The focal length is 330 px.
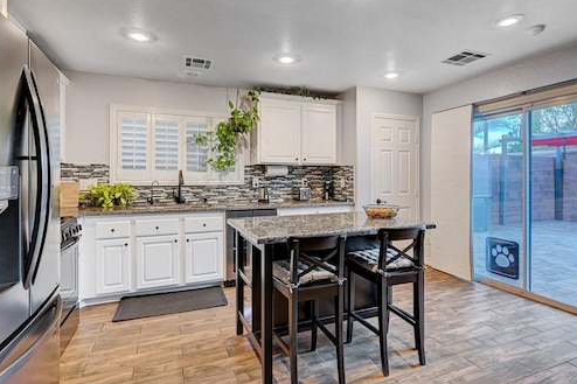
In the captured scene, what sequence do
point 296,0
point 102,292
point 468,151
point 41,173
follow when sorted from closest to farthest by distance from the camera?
point 41,173 < point 296,0 < point 102,292 < point 468,151

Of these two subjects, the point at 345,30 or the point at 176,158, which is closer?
the point at 345,30

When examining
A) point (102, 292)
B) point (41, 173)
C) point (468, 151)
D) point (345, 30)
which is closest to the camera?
point (41, 173)

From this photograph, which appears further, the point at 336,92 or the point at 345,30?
the point at 336,92

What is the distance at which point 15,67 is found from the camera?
3.71 ft

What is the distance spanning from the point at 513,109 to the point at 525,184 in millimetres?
852

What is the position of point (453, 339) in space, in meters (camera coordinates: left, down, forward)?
(-1.31, 1.16, 2.65)

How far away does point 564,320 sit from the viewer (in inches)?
116

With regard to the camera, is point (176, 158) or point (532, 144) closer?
point (532, 144)

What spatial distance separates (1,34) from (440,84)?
14.3ft

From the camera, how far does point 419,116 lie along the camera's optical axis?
4.66m

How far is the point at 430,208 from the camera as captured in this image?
4.60 meters

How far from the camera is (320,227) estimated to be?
228 cm

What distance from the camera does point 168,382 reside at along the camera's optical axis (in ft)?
7.01

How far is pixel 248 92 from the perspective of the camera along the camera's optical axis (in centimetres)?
435

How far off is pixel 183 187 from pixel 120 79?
4.84 ft

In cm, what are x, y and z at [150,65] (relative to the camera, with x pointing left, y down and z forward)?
(148, -136, 345)

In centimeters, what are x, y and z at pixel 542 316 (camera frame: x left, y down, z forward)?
(-233, 113, 304)

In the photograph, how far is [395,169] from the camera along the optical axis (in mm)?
4529

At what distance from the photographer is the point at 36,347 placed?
49.1 inches

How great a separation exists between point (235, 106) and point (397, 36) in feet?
7.62

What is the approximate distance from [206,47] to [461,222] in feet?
11.7

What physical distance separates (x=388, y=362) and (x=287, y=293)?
3.06ft
